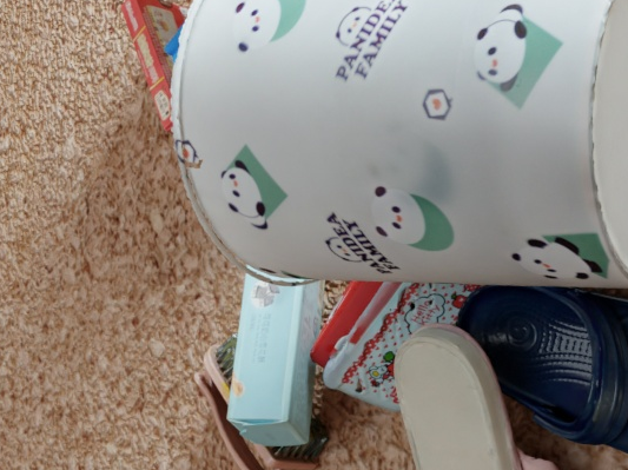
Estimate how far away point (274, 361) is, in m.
0.857
